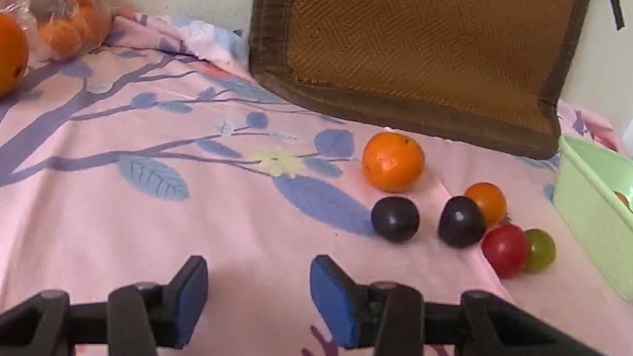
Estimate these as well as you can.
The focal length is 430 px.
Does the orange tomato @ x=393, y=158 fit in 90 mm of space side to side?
yes
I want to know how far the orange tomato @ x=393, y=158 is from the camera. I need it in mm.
~242 mm
